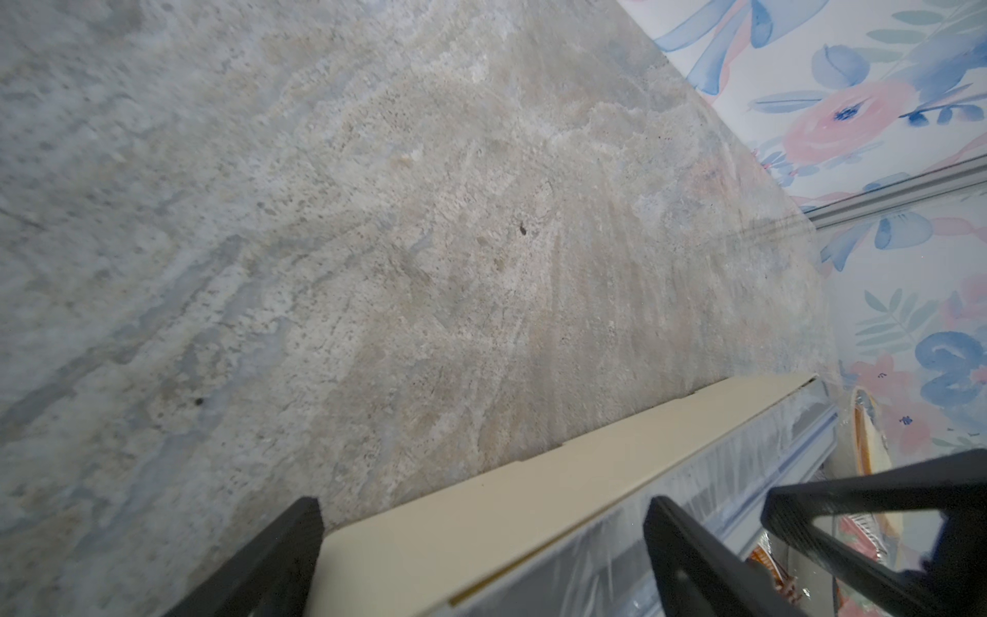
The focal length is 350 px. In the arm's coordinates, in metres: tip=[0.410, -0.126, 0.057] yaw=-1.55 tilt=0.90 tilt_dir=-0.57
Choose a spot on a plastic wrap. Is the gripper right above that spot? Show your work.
Plastic wrap: pixel (587, 575)
Spot straight below the gripper: (422, 482)
Gap right in the picture ≈ 0.023 m
Gap up in the picture ≈ -0.015 m
Picture right, in the arm's axes = (cos(yaw), sin(yaw)) = (cos(-1.55), sin(-1.55)) = (0.021, -1.000)
Picture up, in the arm's axes = (-sin(yaw), cos(yaw)) = (1.000, 0.021)
Move = gap right × picture right + gap up × picture up = 0.023 × (0.021, -1.000) + (-0.015) × (1.000, 0.021) = (-0.015, -0.023) m
Goal = tip + move = (0.410, -0.126) + (-0.015, -0.023) = (0.395, -0.149) m
Distance to move = √((-0.015)² + (-0.023)²) = 0.027 m
Lined up (within 0.02 m)? 0.027 ≥ 0.02, so no
